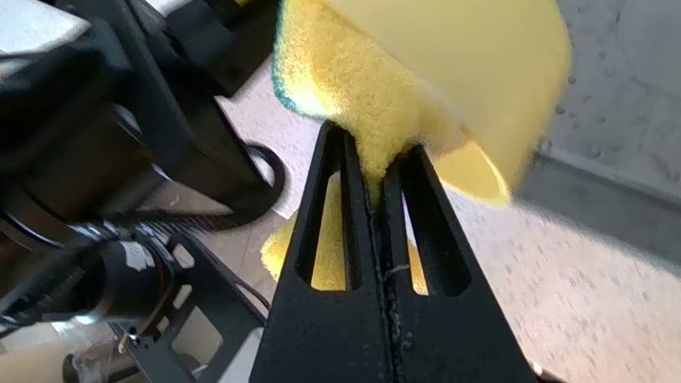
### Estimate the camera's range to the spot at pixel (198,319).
60.1 cm

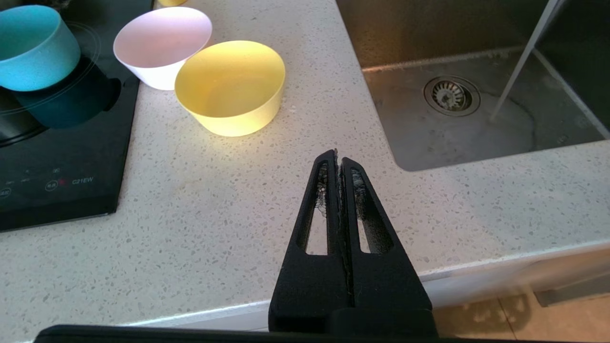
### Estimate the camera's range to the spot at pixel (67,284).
27.7 cm

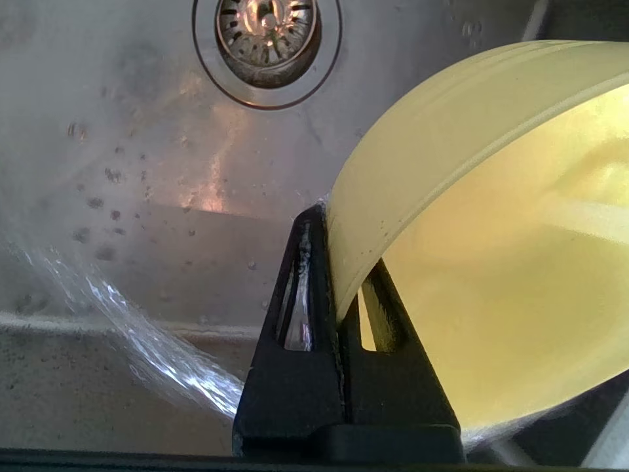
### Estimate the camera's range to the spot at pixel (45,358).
31.2 cm

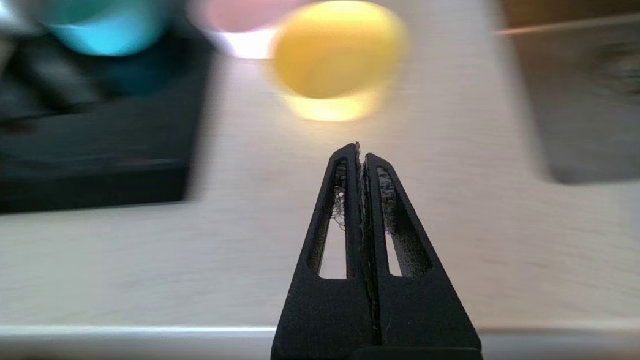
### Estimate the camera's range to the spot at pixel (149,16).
43.8 cm

